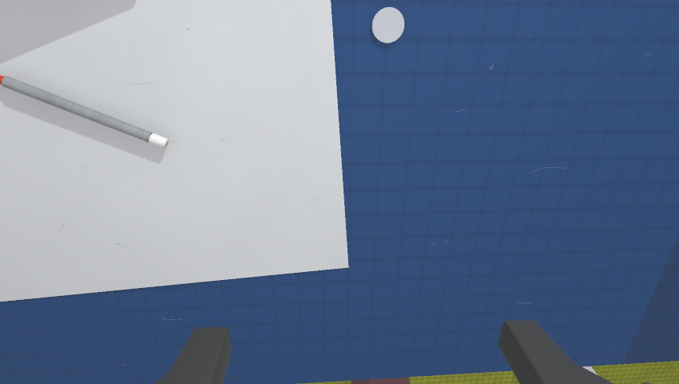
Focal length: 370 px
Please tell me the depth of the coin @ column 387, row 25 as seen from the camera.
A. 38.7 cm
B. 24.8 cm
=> B.
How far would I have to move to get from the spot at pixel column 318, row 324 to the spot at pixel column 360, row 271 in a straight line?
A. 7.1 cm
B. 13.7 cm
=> A.
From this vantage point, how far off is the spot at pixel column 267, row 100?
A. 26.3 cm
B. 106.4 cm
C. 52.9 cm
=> A.
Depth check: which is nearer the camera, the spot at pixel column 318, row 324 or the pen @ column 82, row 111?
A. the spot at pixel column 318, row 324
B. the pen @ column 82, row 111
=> B.
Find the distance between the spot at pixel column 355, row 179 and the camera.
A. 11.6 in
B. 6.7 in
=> A.
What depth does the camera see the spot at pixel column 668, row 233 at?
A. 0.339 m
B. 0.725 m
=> A.
